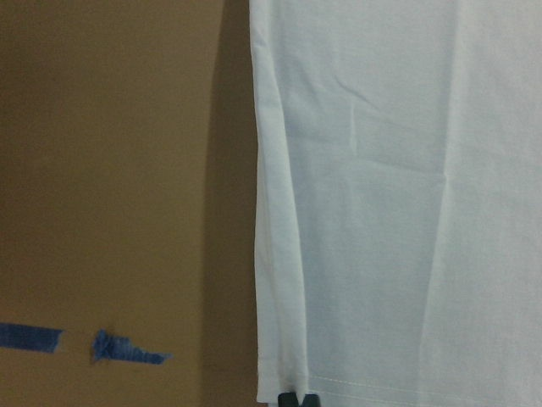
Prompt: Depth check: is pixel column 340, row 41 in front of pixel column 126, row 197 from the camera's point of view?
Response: no

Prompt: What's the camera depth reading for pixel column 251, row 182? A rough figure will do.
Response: about 0.20 meters

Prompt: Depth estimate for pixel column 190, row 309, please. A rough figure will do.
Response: about 0.19 meters

